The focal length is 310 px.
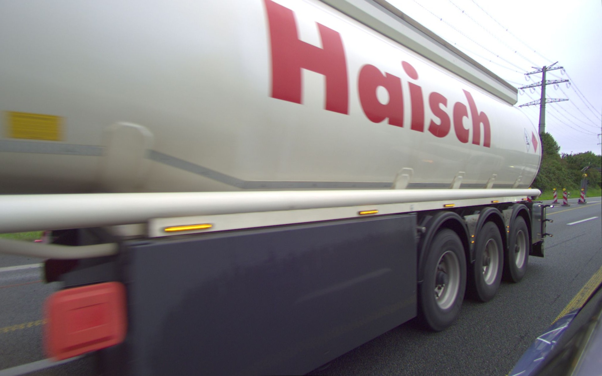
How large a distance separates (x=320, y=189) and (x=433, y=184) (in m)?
2.02

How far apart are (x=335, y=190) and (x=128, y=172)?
1.23 m

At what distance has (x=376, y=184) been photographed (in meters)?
2.79

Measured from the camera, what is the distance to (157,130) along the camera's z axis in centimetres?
144

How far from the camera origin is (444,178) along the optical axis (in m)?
3.65

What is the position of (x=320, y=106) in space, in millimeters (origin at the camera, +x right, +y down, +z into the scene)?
(164, -522, 2153)

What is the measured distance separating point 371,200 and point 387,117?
65cm

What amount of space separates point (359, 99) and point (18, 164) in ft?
6.76

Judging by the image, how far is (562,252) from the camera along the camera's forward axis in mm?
7068

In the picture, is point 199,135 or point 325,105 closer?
point 199,135

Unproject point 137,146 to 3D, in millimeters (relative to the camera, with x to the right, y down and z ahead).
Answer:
(-760, -176, 1483)

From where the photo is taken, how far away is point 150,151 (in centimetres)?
152

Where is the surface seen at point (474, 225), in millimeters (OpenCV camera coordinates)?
(2183, 483, 3823)

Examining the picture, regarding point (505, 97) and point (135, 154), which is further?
point (505, 97)

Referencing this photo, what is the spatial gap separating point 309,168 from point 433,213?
1836 millimetres

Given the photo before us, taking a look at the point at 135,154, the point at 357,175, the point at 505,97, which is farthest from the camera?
the point at 505,97

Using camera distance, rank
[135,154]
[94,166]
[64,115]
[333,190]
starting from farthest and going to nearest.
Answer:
[333,190] > [135,154] > [94,166] > [64,115]

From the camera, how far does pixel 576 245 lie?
311 inches

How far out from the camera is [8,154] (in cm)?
129

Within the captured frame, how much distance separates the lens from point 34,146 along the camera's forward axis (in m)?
1.28

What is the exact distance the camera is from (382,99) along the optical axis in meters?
2.49

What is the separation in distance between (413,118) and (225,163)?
1.77 meters
